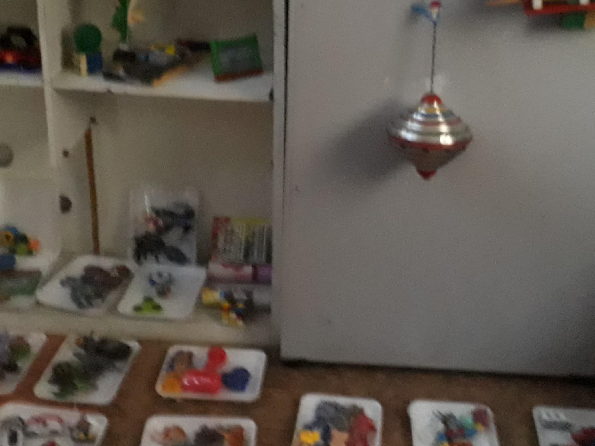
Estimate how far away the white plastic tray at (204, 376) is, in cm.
213.5
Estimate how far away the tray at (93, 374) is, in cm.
216.1
